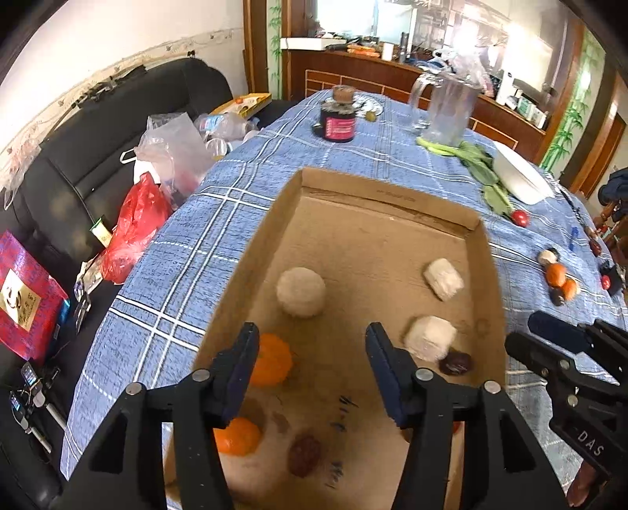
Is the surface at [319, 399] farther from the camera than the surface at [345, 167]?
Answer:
No
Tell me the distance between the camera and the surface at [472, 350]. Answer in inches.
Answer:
About 6.5 inches
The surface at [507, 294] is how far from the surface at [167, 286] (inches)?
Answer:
About 13.4 inches
